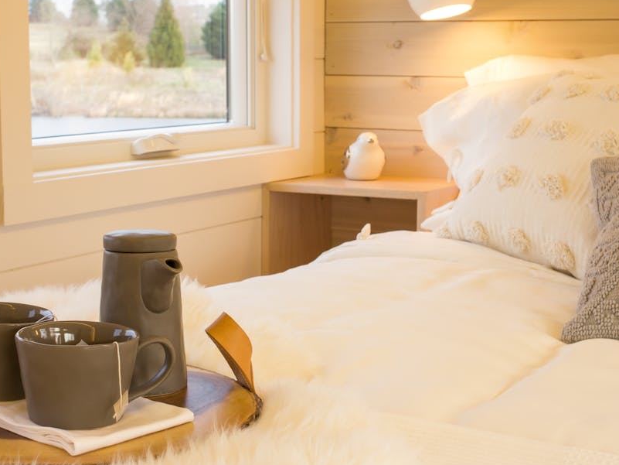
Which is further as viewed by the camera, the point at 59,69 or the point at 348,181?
the point at 348,181

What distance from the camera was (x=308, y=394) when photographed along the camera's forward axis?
888 mm

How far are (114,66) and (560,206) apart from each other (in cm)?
121

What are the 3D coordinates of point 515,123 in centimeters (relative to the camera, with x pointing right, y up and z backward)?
(42, 22, -192)

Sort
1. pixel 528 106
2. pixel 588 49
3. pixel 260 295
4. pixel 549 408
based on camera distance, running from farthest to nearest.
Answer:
1. pixel 588 49
2. pixel 528 106
3. pixel 260 295
4. pixel 549 408

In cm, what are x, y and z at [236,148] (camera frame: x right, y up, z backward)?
(-21, 24, -271)

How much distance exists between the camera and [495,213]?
1.81 m

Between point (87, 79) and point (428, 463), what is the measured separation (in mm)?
1669

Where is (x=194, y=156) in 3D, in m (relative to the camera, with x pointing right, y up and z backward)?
(-0.30, 0.20, -2.47)

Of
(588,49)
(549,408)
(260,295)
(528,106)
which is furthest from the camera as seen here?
(588,49)

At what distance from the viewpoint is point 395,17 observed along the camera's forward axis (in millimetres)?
2718

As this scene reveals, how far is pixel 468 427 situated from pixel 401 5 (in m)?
1.92

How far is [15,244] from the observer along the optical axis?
6.31ft

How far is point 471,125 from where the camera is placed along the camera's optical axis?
2.17 metres

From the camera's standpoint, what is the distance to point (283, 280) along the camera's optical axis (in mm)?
1644

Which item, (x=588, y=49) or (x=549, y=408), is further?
(x=588, y=49)

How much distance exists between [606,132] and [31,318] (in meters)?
1.25

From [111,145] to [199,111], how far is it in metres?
0.43

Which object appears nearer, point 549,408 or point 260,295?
point 549,408

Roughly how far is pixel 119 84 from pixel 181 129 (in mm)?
256

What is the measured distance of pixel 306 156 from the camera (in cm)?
279

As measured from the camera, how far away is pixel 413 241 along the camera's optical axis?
1.92 m

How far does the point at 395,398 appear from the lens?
3.48 ft
